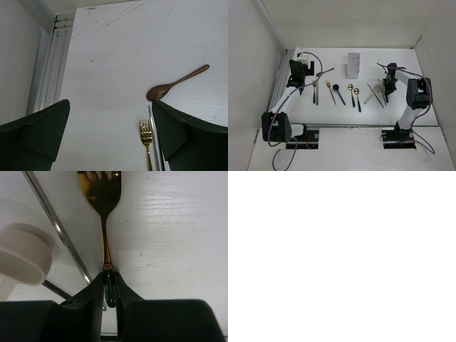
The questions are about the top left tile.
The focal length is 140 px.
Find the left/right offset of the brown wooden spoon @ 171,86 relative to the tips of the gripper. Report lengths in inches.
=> Right by 5.3 inches
